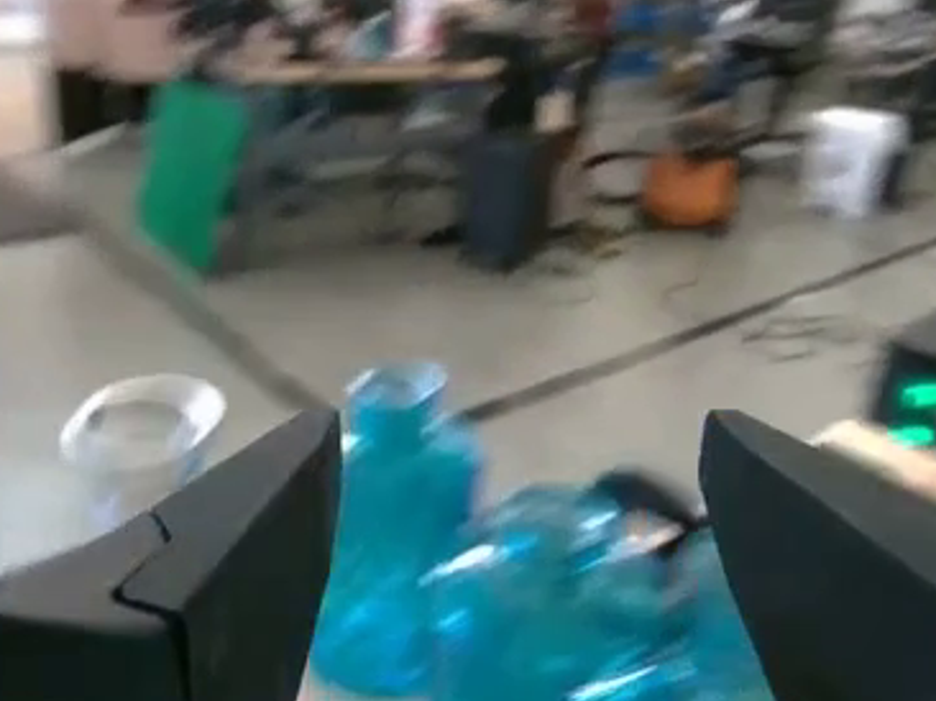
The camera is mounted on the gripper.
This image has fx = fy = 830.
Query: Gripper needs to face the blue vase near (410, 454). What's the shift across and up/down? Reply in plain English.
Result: Needs 2.6 cm to the left and 8.3 cm down to point at the blue vase near (410, 454).
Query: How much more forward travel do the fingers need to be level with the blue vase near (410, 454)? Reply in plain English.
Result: 14.1 cm more.
